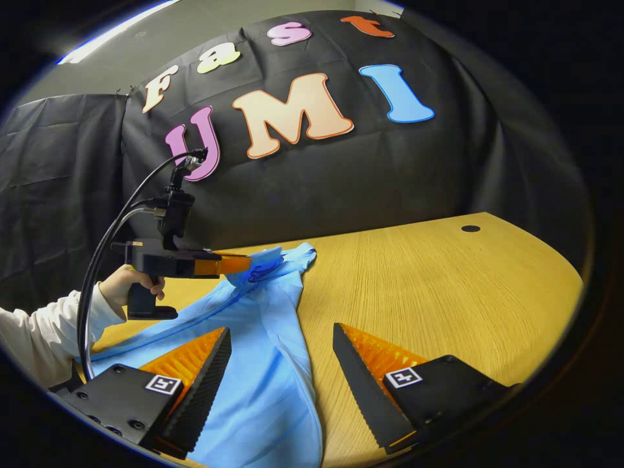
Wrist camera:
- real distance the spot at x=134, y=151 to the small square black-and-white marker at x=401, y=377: 119.6 centimeters
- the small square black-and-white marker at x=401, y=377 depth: 6.5 centimeters
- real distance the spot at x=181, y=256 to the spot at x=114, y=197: 95.9 centimeters
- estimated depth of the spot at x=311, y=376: 17.2 centimeters
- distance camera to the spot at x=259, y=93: 55.1 centimeters
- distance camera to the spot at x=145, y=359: 18.4 centimeters
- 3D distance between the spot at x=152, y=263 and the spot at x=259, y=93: 70.5 centimeters
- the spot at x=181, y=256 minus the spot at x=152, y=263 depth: 3.8 centimeters
